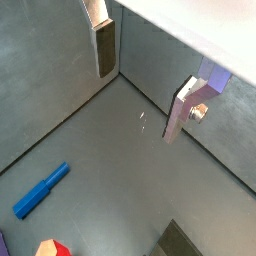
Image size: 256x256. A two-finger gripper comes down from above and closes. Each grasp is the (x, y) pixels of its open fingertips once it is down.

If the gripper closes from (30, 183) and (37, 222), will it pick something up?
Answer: Yes

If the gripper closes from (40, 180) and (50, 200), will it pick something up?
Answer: Yes

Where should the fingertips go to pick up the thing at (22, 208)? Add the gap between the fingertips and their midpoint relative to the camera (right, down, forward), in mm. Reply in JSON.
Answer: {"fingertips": [[33, 180], [47, 211]], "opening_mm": 59, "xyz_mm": [-156, 92, 285]}

